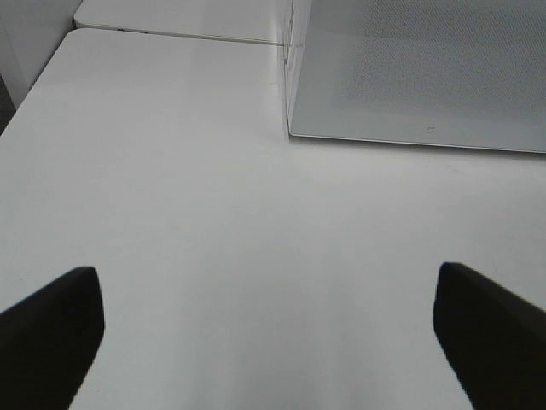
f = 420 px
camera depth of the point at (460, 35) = 42.6 cm
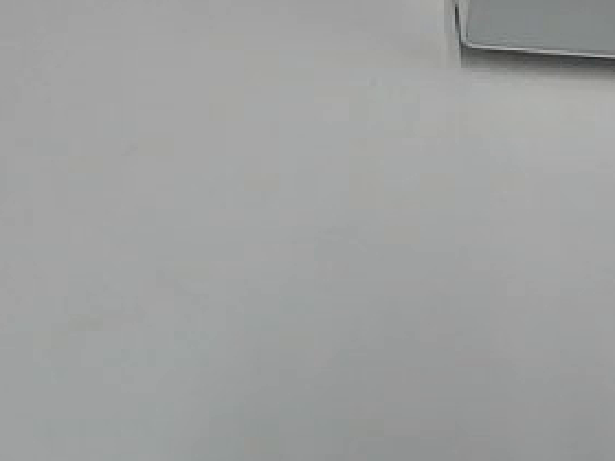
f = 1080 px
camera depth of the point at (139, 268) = 45.4 cm
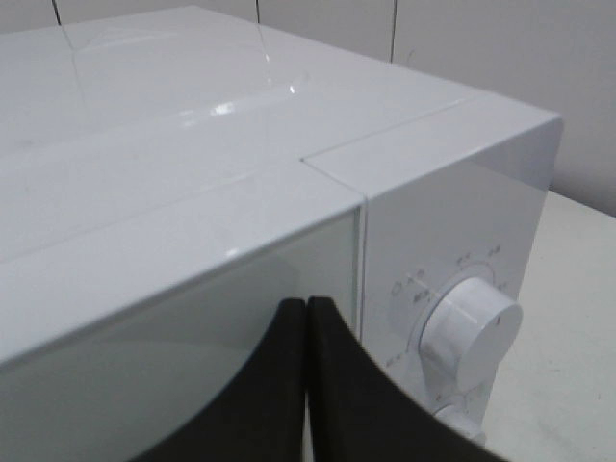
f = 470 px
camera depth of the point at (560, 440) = 35.0 cm
